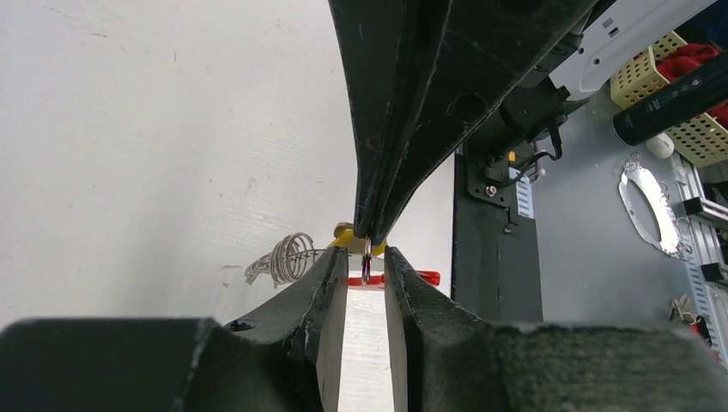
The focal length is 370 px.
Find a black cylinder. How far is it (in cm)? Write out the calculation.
Pixel: (678, 99)
Endpoints: (668, 85), (687, 120)
Span in the image = √((687 − 668)² + (120 − 85)²) = 40 px
Real span ≈ 6.7 cm
Depth = focal length × real span ÷ span in the image = 370 × 6.7 ÷ 40 = 62.0 cm
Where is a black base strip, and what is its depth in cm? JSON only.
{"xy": [494, 240], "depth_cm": 47.0}
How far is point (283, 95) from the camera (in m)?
0.423
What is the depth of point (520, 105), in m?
0.429
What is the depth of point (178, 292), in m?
0.309
